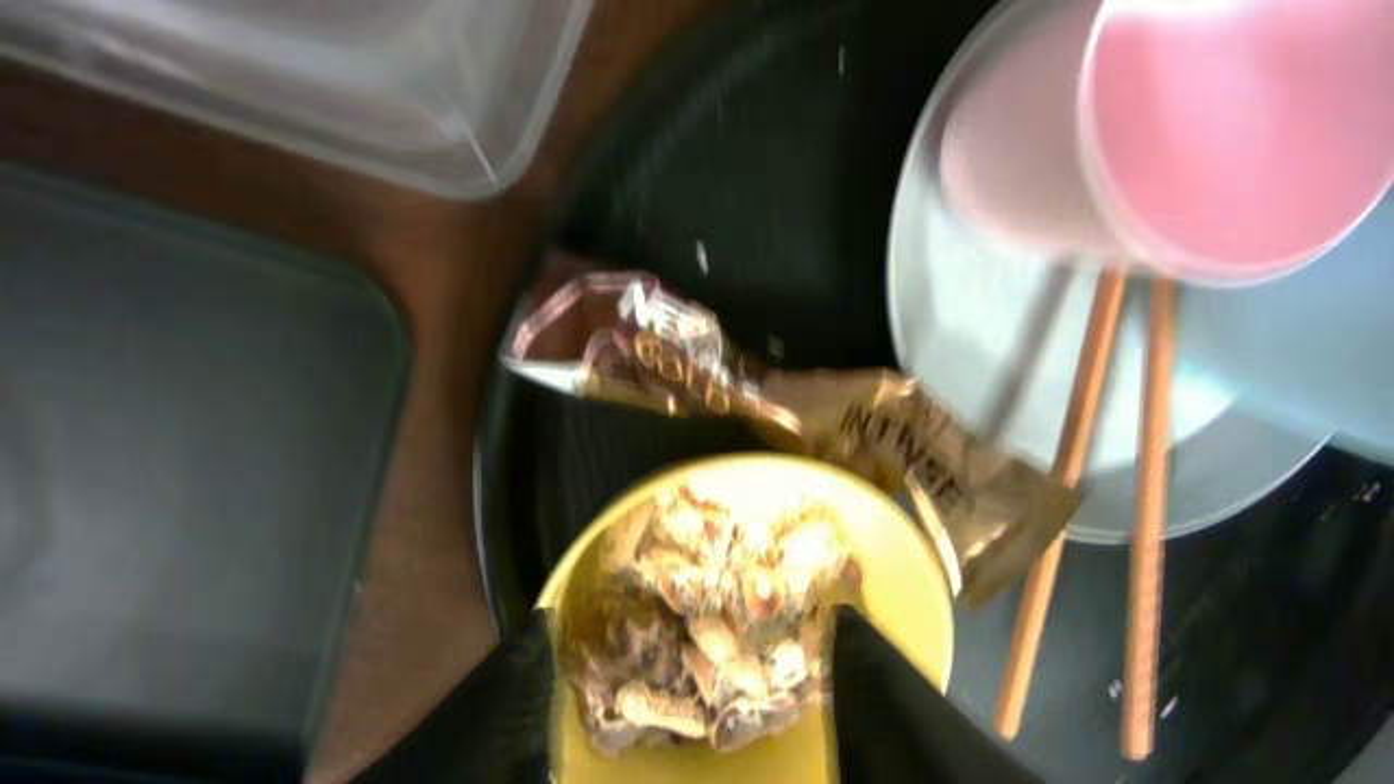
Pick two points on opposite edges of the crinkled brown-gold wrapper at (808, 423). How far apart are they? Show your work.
True size: about 15.6 cm
Endpoints: (541, 288), (1046, 544)
Apparent size = sqrt((1046 - 541)^2 + (544 - 288)^2) = 566 px
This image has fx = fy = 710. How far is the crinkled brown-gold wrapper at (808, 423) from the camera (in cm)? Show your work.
Distance = focal length * true size / apparent size = 710 * 15.6 / 566 = 19.6 cm
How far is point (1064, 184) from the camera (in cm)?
16.0
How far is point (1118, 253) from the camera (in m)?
0.163
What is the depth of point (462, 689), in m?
0.070
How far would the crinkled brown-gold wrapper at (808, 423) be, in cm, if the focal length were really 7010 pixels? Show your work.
Distance = focal length * true size / apparent size = 7010 * 15.6 / 566 = 193.2 cm
